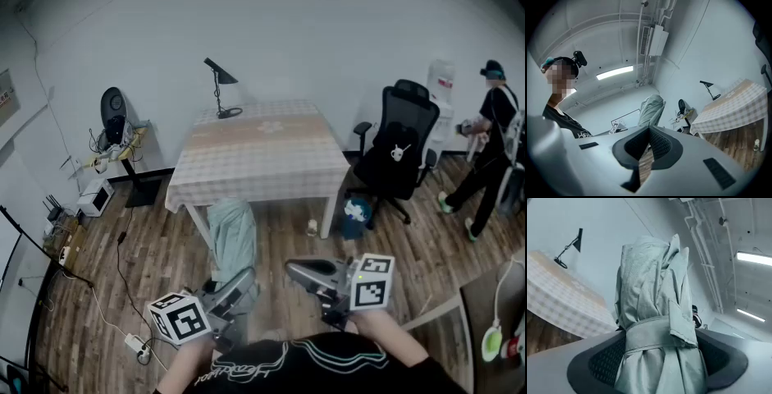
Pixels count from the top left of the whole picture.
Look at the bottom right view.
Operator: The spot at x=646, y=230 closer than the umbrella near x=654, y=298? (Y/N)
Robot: N
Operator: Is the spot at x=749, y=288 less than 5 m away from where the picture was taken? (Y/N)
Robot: Y
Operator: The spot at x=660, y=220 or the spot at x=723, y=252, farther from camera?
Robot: spot at x=723, y=252
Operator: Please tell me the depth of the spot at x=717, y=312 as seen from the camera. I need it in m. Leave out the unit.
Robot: 4.75
